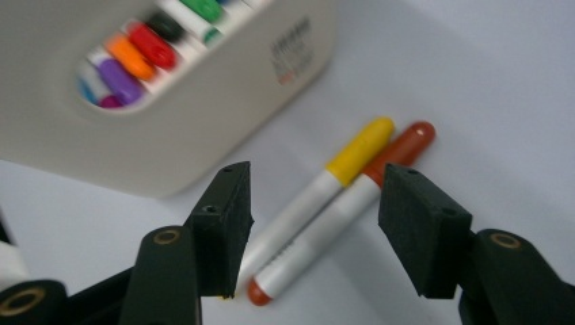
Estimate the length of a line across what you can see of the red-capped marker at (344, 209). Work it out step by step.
Physical size ~ 13.5 cm
Edges: (252, 300), (431, 124)
Apparent size = sqrt((431 - 252)**2 + (300 - 124)**2) = 251 px
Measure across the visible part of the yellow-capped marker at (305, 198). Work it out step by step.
Physical size ~ 1.4 cm
Edges: (299, 192), (317, 210)
Apparent size = sqrt((317 - 299)**2 + (210 - 192)**2) = 25 px
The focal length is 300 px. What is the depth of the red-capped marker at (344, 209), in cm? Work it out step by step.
Distance from the camera = focal length * physical size / apparent size = 300 * 13.5 / 251 = 16.1 cm
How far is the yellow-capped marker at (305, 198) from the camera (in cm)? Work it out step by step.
Distance from the camera = focal length * physical size / apparent size = 300 * 1.4 / 25 = 16.8 cm
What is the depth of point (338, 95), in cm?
19.3
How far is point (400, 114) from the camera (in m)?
0.182
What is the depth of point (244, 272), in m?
0.156
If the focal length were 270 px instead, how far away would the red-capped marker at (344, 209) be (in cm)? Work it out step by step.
Distance from the camera = focal length * physical size / apparent size = 270 * 13.5 / 251 = 14.5 cm
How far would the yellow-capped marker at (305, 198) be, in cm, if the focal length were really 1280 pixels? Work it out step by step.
Distance from the camera = focal length * physical size / apparent size = 1280 * 1.4 / 25 = 71.7 cm
